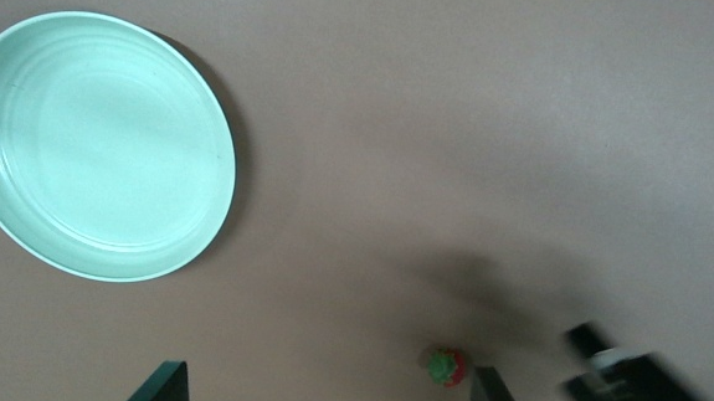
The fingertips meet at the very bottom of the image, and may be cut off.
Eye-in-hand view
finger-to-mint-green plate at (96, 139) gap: 30.0 centimetres
